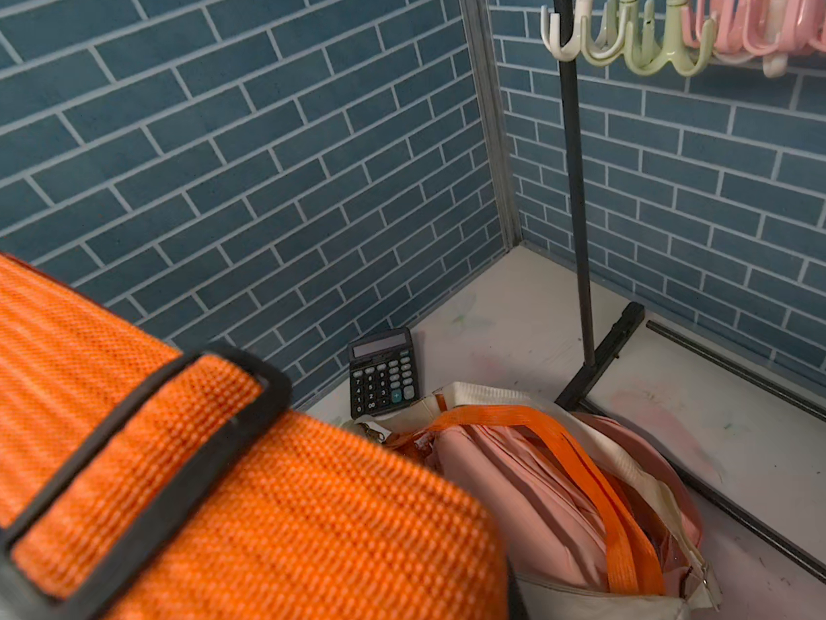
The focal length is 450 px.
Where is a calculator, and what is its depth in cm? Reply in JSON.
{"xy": [381, 373], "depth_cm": 79.3}
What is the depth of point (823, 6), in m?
0.273
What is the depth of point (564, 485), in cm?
49.8
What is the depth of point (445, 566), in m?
0.068
